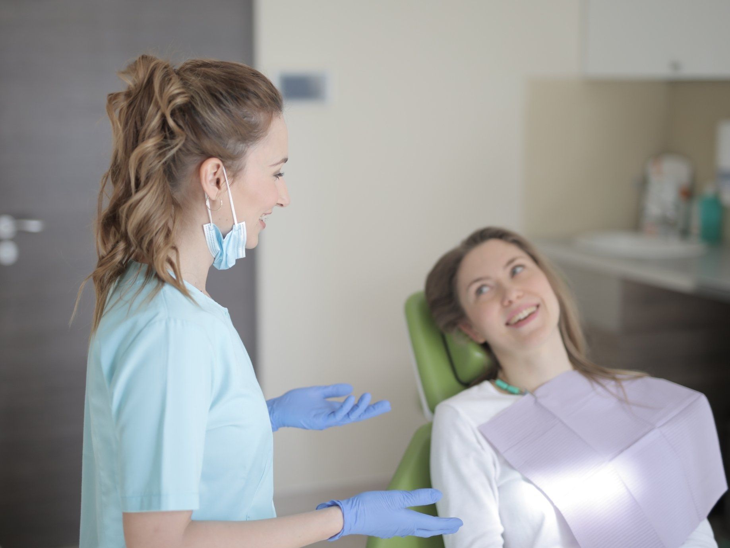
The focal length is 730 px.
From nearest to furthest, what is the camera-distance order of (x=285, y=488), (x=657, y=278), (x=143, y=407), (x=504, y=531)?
(x=143, y=407)
(x=504, y=531)
(x=657, y=278)
(x=285, y=488)

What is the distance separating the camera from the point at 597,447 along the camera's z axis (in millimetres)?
1392

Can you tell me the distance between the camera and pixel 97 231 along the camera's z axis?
1031 millimetres

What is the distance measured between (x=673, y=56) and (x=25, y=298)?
2.35 metres

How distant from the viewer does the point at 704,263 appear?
235 cm

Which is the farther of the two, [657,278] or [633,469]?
[657,278]

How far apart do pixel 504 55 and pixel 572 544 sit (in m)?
1.91

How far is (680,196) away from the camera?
9.46 feet

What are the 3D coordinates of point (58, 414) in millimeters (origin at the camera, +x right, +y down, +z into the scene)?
(-1013, 464, 2408)

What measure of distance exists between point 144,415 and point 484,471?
2.33 feet

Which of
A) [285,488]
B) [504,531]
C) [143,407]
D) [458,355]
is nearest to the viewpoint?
[143,407]

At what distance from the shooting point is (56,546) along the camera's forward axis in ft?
8.14

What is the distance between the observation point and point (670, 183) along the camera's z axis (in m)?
2.86

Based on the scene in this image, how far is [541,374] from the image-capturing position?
59.3 inches

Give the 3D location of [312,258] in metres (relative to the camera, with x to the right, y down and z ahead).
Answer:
(-0.18, -0.05, 2.59)

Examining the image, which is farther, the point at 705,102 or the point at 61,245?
the point at 705,102

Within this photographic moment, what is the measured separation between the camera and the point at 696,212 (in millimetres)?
2800

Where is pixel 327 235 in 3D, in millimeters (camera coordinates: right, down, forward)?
(-134, -136, 2591)

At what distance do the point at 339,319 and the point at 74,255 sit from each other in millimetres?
925

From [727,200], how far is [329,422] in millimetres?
1958

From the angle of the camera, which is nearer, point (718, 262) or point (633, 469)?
point (633, 469)

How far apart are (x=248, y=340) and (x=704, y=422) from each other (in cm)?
160

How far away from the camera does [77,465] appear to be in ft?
8.08
